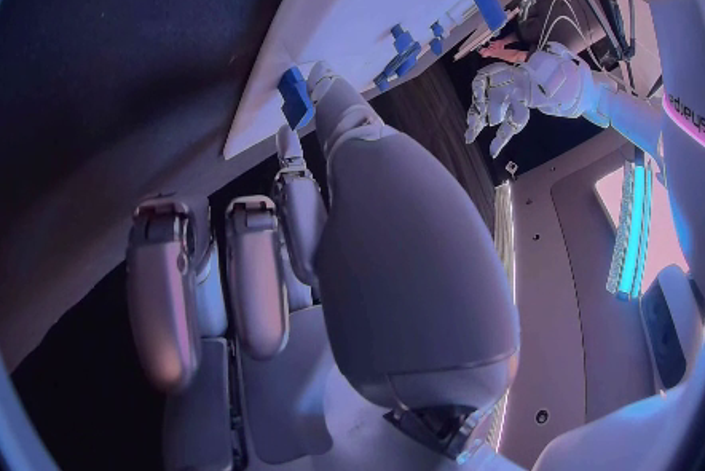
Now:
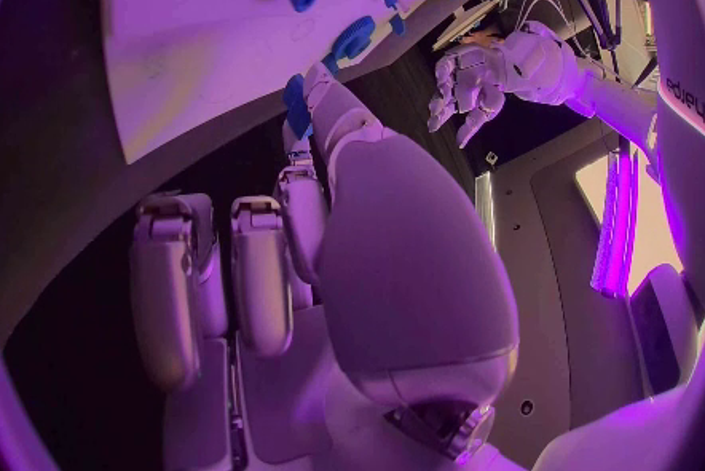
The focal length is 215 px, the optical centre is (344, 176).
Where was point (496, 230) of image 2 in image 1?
[515, 240]
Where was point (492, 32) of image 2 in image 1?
[511, 41]
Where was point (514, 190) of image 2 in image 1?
[534, 200]
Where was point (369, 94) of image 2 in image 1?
[395, 106]
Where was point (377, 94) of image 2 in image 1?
[402, 104]
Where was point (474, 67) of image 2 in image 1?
[503, 86]
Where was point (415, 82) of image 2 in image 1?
[437, 91]
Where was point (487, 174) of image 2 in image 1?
[506, 183]
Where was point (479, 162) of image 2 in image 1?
[499, 171]
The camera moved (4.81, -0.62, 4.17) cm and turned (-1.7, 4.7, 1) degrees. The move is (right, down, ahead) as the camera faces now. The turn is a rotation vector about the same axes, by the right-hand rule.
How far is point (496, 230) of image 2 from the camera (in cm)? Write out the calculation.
In image 1: (515, 240)
Lens distortion: too large to triangulate
Depth: about 208.9 cm
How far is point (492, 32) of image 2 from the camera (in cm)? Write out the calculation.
In image 1: (511, 41)
Lens distortion: too large to triangulate
Depth: about 154.3 cm
